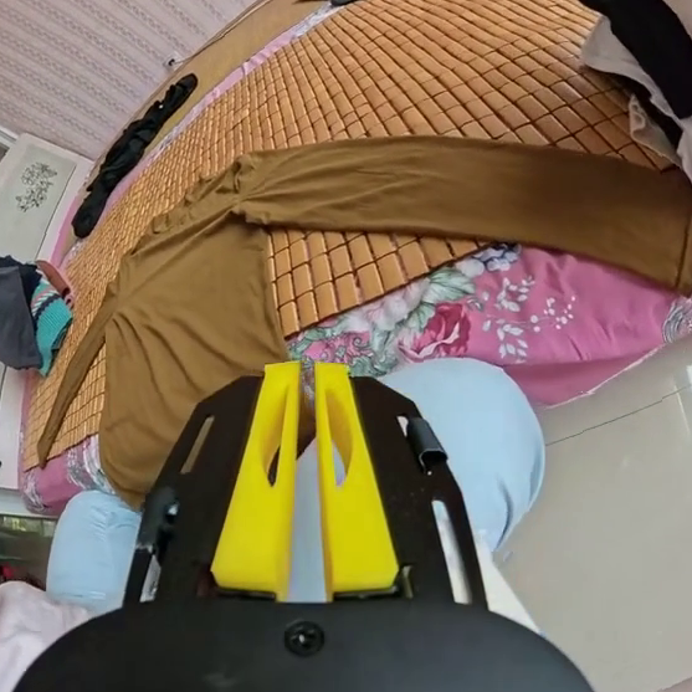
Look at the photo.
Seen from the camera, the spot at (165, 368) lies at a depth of 47.0 cm.
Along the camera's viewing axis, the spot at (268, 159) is 51.4 cm out.
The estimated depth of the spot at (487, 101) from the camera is 34.9 cm.
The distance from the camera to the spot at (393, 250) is 33.9 cm.
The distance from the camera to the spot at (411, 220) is 33.8 cm.
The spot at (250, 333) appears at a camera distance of 39.8 cm.
